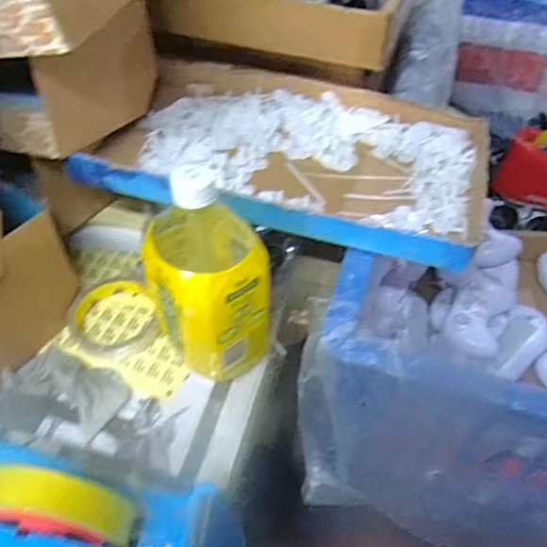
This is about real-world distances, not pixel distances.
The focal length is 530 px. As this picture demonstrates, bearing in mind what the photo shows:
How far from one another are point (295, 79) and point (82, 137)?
24.0cm

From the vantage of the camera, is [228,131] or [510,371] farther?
[510,371]

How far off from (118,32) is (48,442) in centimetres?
37.1

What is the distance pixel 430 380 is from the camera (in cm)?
37.3

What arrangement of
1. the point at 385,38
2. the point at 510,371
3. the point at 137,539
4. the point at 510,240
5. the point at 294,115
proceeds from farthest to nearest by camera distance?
1. the point at 510,240
2. the point at 510,371
3. the point at 294,115
4. the point at 385,38
5. the point at 137,539

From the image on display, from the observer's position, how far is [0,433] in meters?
0.45

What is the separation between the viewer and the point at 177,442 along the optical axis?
443 mm

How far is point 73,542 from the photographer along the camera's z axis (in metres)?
0.32

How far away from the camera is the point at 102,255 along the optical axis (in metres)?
0.59

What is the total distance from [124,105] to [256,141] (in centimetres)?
13.5

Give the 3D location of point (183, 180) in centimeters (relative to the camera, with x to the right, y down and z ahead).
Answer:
(-6.2, -6.4, 36.3)

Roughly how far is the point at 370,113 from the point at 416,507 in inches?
16.58

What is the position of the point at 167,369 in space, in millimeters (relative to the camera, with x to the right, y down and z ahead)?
(-98, 89, 488)

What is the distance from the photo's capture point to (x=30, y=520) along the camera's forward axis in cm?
31.2

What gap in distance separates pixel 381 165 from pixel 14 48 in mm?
329

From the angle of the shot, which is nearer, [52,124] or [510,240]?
[52,124]

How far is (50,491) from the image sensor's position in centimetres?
30.7

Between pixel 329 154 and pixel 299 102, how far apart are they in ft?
0.28

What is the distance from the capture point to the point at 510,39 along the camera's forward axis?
940 mm

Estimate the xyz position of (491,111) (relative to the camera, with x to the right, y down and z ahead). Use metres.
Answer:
(0.425, -0.315, 1.025)

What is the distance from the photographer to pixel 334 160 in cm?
51.7

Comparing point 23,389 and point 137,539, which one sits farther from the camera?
point 23,389

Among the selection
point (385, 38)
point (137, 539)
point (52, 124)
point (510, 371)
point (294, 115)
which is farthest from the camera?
point (510, 371)
